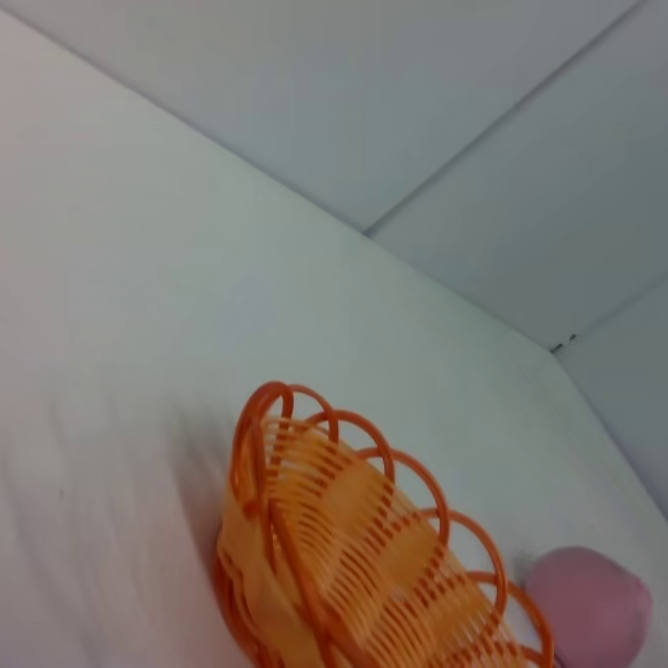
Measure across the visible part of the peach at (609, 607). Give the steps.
Physical size: about 5.2 cm
Edges: (539, 607), (651, 607)
Size in the image = 651 - 539 = 112 px
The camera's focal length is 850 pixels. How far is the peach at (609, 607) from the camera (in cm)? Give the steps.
Depth = focal length * physical size / size in the image = 850 * 5.2 / 112 = 39.5 cm
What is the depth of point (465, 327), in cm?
66.9
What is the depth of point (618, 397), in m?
0.842
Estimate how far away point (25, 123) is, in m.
0.329
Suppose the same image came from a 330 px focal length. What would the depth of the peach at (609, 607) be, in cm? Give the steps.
Depth = focal length * physical size / size in the image = 330 * 5.2 / 112 = 15.3 cm
